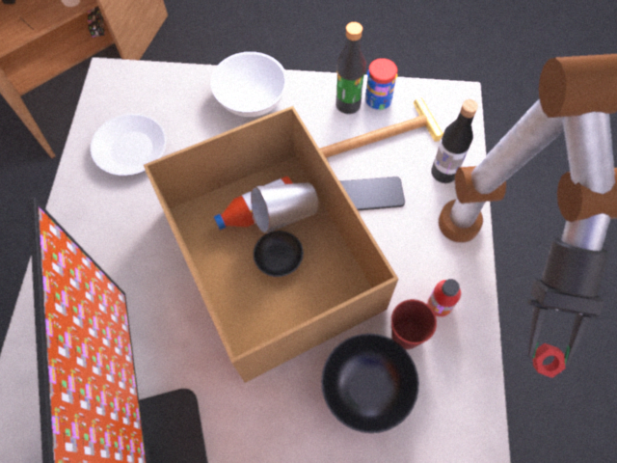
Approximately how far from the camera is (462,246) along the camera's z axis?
1127 millimetres

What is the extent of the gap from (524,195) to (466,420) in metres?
1.165

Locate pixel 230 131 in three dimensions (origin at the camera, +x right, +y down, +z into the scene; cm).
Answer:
(-14.4, -18.6, 104.9)

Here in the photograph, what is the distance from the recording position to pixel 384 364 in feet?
3.334

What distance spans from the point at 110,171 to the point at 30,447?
0.537 metres

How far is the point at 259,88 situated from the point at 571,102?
83.3 cm

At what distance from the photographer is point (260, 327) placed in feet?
3.473

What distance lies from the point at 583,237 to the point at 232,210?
647mm

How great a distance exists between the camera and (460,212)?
1062 millimetres

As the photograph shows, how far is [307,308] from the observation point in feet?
3.521

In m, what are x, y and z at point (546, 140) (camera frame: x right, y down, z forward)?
(0.315, -0.121, 0.718)

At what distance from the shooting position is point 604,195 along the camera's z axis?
687mm

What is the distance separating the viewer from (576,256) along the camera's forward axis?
2.315ft

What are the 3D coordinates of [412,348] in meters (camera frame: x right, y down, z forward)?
(0.194, 0.219, 1.030)

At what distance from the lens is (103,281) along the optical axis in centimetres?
90.1

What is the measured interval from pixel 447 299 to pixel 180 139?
2.213 ft

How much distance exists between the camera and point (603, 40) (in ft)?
7.348

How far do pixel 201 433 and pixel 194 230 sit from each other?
15.56 inches
